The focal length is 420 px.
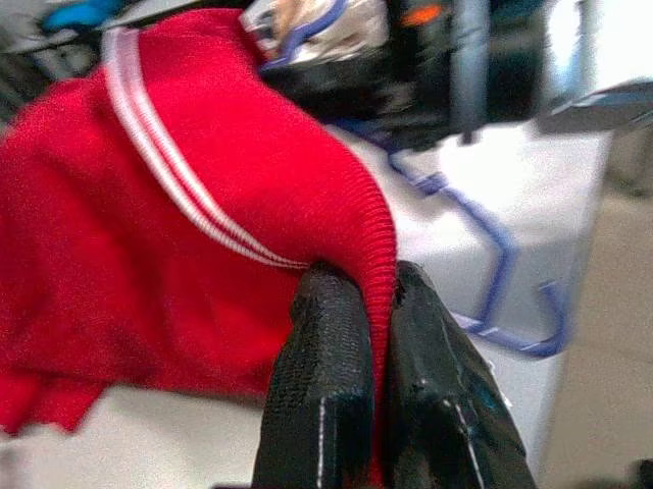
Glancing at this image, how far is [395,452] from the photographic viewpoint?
6.2 centimetres

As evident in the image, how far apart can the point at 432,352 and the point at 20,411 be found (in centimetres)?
38.3

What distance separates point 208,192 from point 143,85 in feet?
0.178

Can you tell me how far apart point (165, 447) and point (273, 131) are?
10.34 inches

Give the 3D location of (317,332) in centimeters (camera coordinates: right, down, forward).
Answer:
(-0.2, 1.3, 6.3)

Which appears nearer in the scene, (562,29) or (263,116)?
(263,116)

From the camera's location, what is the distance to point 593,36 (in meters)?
0.159

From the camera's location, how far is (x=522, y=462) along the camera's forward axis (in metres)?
0.057

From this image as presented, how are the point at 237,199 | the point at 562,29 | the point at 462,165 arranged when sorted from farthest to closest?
the point at 462,165
the point at 562,29
the point at 237,199

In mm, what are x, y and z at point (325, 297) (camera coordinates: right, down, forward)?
(0, 8, 68)

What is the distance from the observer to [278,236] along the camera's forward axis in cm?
9.5

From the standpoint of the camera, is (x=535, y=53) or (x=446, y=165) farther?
(x=446, y=165)

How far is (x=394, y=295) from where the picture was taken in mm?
70

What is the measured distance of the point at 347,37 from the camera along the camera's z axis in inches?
15.12

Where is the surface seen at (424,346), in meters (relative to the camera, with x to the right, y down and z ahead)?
(0.014, 0.015, 0.062)

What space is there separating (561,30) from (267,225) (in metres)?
0.152

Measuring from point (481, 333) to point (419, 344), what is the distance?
22.1 centimetres

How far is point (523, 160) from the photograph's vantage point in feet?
1.085

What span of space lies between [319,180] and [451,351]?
0.144 ft

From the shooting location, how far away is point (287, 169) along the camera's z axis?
95mm

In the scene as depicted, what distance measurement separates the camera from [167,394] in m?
0.304

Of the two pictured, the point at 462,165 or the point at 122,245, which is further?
the point at 462,165

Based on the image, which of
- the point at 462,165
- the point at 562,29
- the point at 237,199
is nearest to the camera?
the point at 237,199
